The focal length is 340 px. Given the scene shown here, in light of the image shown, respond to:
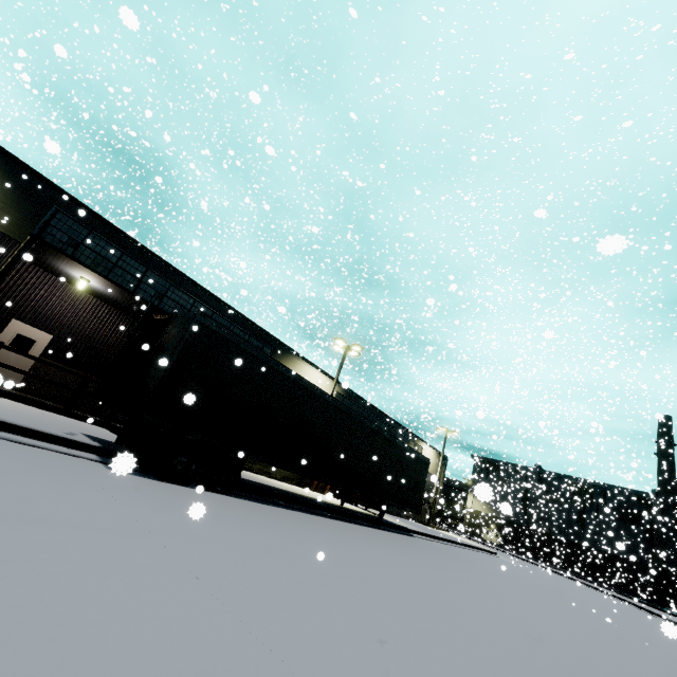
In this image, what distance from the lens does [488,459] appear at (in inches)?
2837

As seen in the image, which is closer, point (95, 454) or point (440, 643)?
point (440, 643)

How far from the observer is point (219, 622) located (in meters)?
2.68

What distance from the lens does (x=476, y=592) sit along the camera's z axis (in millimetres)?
8117

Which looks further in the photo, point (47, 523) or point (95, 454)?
point (95, 454)

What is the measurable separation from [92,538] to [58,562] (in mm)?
720

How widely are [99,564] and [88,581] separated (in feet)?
1.12

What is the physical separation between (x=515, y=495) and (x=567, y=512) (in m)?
8.59

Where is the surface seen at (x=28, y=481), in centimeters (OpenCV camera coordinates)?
(-402, 186, 438)

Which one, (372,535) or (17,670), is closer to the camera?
(17,670)

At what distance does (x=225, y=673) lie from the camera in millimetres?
2133

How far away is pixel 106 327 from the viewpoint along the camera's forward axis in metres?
16.7

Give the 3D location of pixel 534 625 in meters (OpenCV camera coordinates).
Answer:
(3.92, 5.74, 6.77)

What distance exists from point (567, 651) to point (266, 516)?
6.15 metres

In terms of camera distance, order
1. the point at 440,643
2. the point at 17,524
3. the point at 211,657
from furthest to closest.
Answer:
the point at 440,643, the point at 17,524, the point at 211,657

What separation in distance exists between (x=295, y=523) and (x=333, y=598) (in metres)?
4.86

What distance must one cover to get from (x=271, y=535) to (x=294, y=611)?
10.4 ft

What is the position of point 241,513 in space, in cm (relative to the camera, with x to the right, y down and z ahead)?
(-211, 382, 739)

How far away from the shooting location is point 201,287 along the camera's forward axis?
18156 millimetres

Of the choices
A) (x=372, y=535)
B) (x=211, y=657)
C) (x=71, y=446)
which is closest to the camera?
(x=211, y=657)

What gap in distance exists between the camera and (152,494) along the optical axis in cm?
618

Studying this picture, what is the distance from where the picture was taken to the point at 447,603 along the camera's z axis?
19.8 feet

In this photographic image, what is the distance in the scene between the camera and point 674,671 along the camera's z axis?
7320 mm
